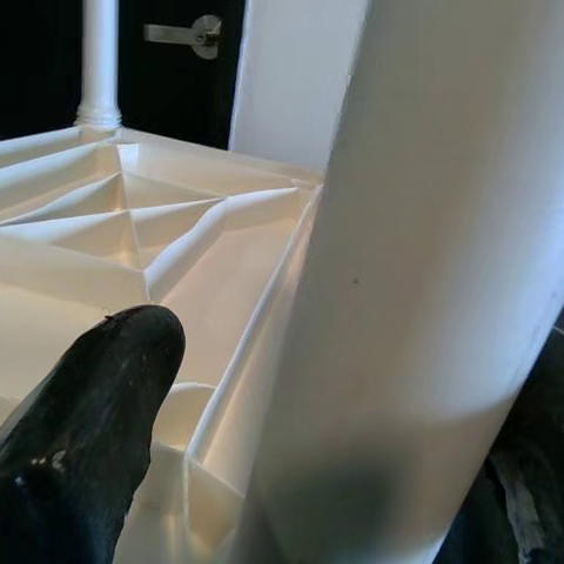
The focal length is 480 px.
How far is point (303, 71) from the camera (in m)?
0.638
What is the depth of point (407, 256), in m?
0.060
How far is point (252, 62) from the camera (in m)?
0.650
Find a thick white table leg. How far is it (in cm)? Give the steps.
Location: (378, 353)
Edges: (310, 248), (557, 312)
Apparent size = √((557 - 310)² + (312 - 248)²) = 255 px
Real size ≈ 3.5 cm
Depth = focal length × real size / apparent size = 480 × 3.5 / 255 = 6.6 cm
